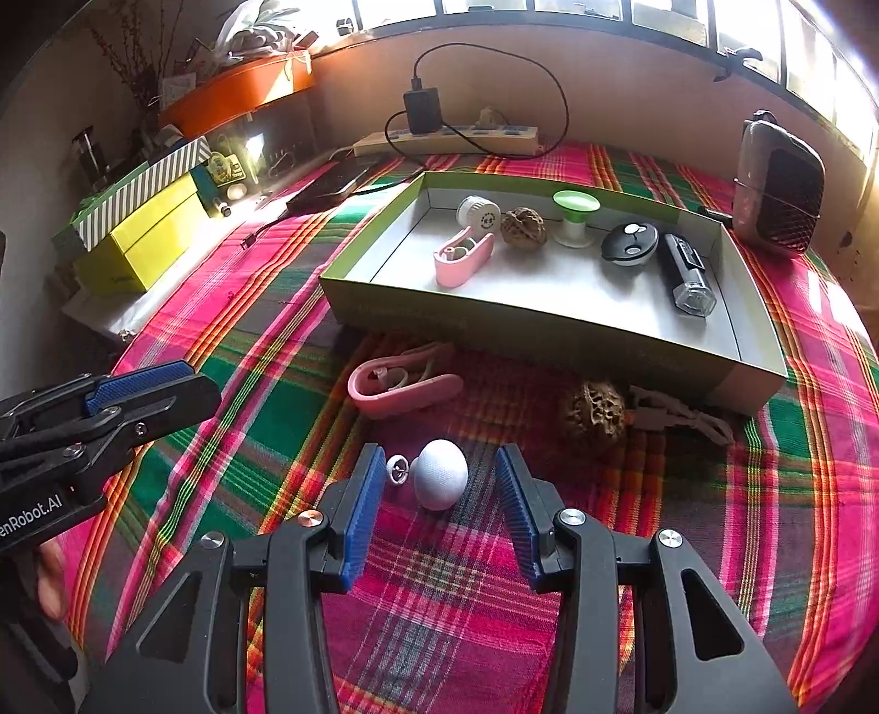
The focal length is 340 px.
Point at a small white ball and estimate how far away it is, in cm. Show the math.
Pixel: (441, 474)
Edges: (411, 480), (467, 470)
Span in the image = sqrt((467 - 411)^2 + (480 - 470)^2) = 57 px
Physical span: about 2.0 cm
Depth = focal length * physical span / span in the image = 340 * 2.0 / 57 = 11.9 cm
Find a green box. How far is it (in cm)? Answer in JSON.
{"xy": [522, 330], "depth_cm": 13.9}
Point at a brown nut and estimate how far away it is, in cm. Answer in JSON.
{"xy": [595, 410], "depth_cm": 11.4}
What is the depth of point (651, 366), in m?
0.123
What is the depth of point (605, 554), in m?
0.061
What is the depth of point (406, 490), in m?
0.128
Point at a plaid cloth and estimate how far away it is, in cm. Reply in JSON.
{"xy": [451, 593], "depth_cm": 10.1}
